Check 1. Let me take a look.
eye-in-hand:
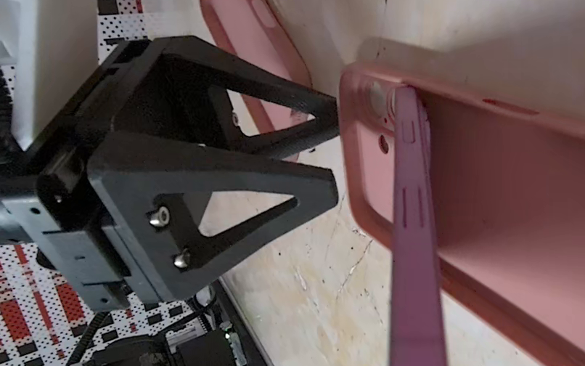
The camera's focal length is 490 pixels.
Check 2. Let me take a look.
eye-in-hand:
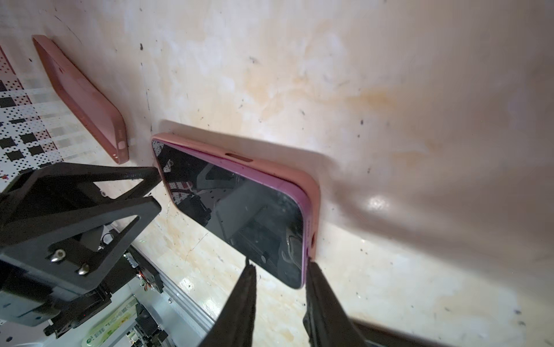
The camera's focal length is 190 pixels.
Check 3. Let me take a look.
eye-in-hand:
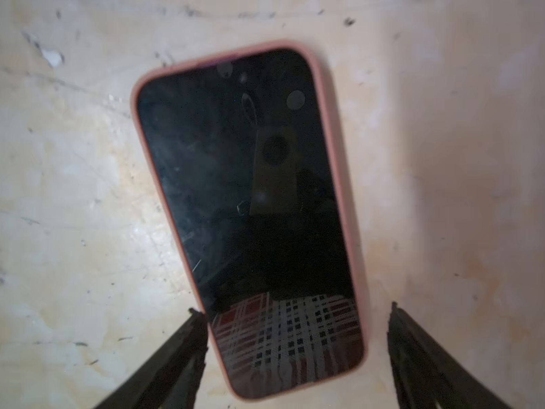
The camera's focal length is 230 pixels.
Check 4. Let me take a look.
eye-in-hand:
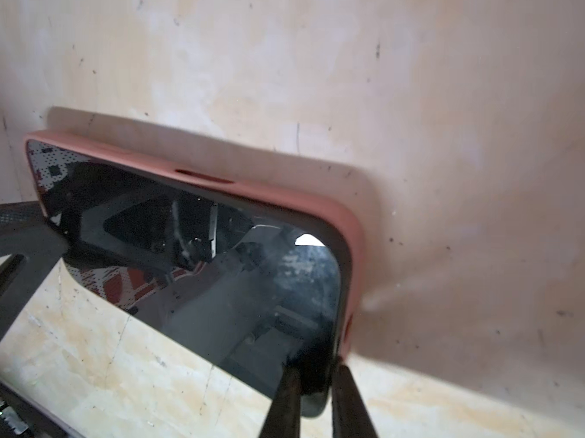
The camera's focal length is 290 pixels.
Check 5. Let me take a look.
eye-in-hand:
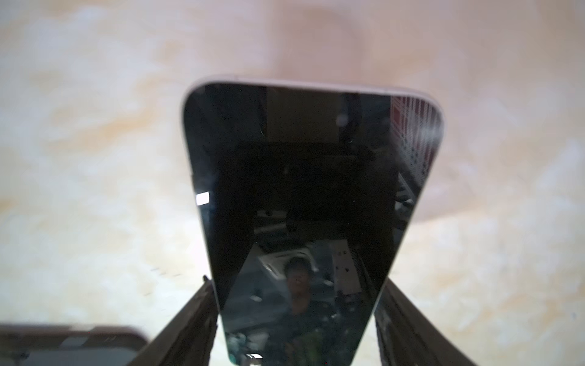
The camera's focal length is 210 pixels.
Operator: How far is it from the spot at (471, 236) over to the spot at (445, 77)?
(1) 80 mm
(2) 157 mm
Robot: (1) 80 mm
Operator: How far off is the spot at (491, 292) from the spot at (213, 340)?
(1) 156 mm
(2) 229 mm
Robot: (1) 156 mm
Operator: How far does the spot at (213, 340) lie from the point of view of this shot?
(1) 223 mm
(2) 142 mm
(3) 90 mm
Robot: (3) 90 mm
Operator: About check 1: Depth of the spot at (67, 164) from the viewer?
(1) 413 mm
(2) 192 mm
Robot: (2) 192 mm
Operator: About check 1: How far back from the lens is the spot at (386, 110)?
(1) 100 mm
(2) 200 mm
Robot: (2) 200 mm
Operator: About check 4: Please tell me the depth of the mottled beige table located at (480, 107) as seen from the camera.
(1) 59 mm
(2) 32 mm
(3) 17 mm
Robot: (1) 59 mm
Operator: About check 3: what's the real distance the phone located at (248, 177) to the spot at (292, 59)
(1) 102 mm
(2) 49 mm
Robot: (2) 49 mm
